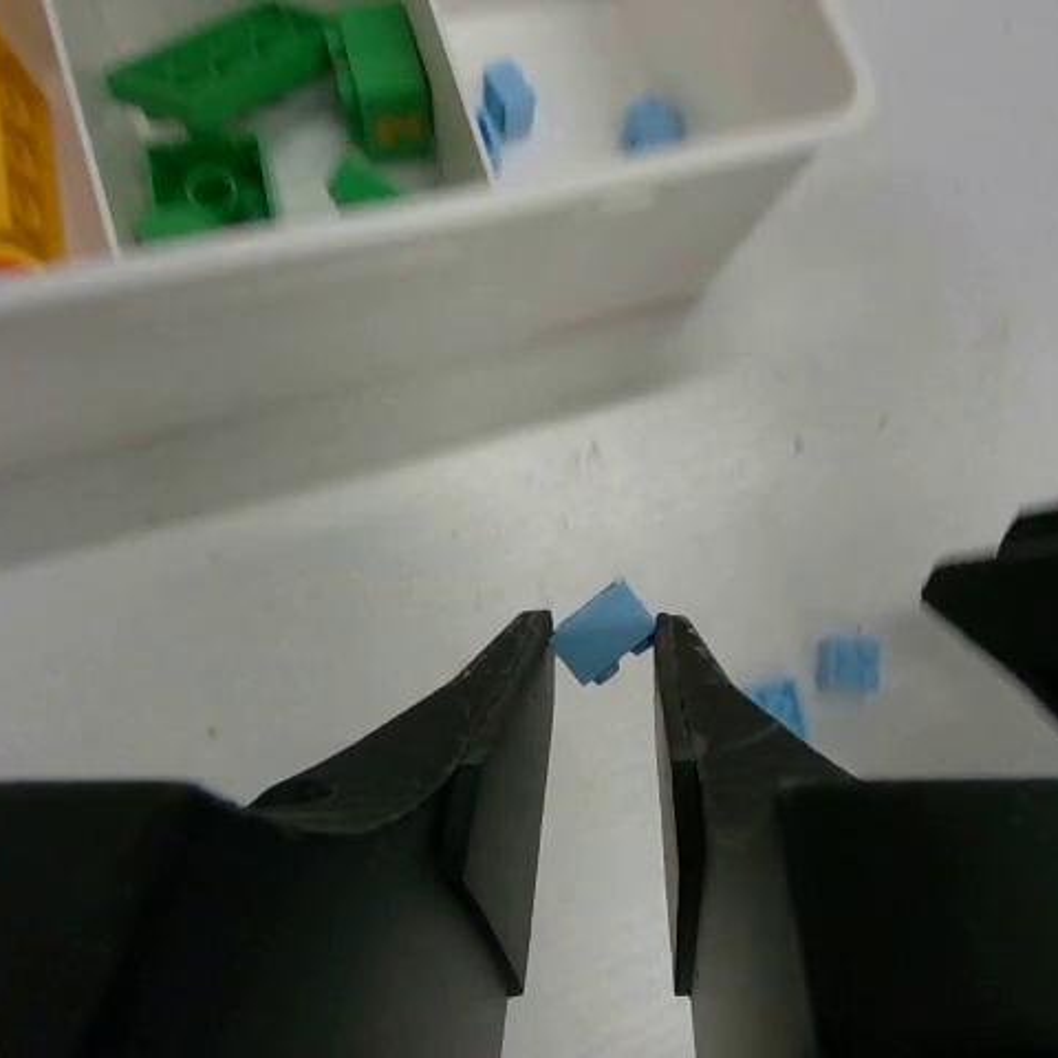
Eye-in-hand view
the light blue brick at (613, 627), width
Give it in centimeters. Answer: Roughly 1.1 centimetres
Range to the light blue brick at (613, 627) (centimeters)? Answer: Roughly 14.1 centimetres
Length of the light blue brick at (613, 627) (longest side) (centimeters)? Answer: Roughly 1.6 centimetres
